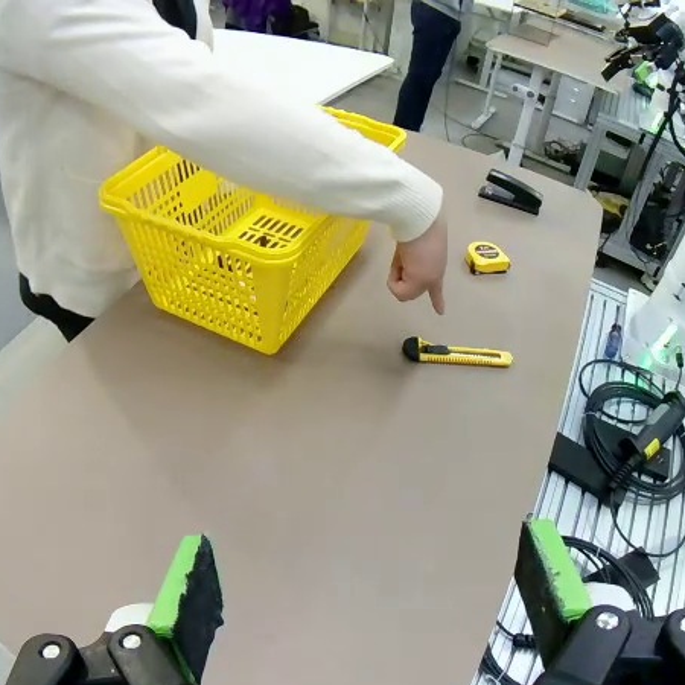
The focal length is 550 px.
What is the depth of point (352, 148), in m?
0.479
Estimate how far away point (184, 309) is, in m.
0.668
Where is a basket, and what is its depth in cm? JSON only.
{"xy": [229, 253], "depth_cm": 51.1}
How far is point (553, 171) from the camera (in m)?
2.903
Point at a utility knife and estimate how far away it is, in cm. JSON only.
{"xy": [458, 355], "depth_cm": 69.0}
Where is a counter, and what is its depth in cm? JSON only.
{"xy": [244, 455], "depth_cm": 57.9}
